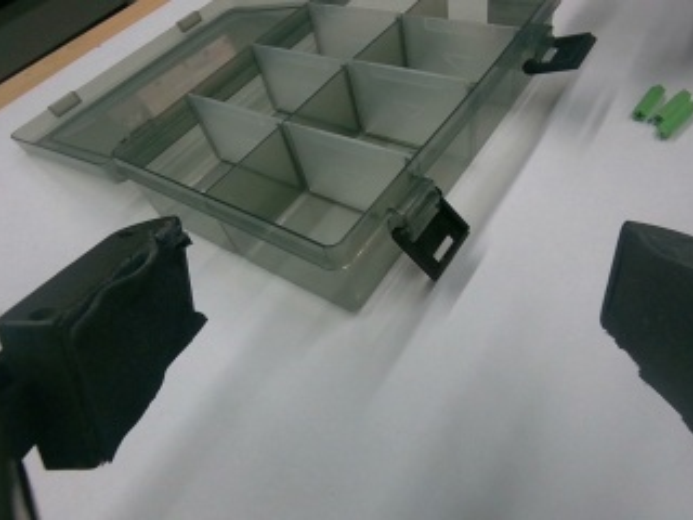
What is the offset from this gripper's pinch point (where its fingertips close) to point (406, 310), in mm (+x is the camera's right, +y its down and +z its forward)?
(9, 18, 69)

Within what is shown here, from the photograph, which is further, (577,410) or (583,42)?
(583,42)

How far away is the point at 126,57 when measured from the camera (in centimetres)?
36.1

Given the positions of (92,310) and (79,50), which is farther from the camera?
(79,50)

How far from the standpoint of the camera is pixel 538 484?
0.441ft

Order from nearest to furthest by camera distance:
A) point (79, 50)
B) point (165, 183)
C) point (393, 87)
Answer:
point (165, 183) → point (393, 87) → point (79, 50)

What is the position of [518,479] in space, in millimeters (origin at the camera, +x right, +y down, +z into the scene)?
(51, 65, 136)

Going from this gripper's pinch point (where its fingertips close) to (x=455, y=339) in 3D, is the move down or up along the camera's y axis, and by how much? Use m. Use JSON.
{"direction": "down", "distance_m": 0.027}

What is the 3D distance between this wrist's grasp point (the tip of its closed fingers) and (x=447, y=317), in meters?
0.071

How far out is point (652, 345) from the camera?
81 mm

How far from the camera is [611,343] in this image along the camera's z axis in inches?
6.13

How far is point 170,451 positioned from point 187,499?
1.9cm

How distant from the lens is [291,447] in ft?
0.513

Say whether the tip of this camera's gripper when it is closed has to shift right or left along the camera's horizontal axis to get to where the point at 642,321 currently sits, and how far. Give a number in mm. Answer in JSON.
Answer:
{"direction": "right", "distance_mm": 39}

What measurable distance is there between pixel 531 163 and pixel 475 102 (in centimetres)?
4.5

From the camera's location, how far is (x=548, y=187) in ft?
0.671

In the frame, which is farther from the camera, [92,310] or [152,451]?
[152,451]

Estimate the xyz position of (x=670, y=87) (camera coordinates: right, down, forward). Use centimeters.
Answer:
(16.4, -8.7, 23.0)

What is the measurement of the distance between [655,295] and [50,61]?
0.529m

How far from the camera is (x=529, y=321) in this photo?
6.56 inches

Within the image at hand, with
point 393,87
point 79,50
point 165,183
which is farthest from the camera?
point 79,50

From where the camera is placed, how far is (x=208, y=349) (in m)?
0.187

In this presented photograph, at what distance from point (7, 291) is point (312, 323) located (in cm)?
15.7

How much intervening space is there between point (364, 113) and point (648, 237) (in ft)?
0.583

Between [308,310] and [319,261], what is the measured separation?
0.125 ft

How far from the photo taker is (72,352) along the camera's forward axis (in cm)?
6.6

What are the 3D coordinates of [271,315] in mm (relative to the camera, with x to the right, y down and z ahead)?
(-30, 22, 192)
